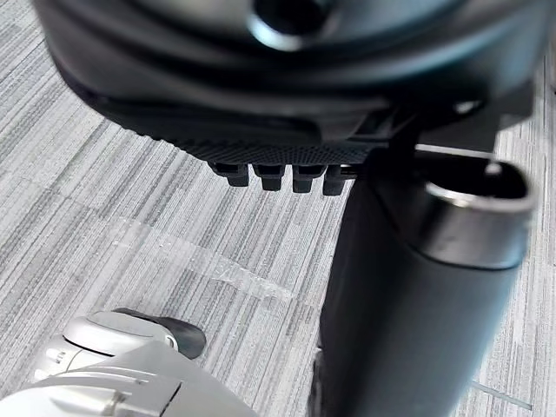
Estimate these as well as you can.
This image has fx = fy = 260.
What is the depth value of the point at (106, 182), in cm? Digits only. 56.9
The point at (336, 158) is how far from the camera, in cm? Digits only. 6.5
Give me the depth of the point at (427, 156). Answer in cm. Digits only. 4.4
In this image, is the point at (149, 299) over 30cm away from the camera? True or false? True
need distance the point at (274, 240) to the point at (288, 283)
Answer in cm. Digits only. 11.6
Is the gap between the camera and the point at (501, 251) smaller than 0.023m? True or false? False
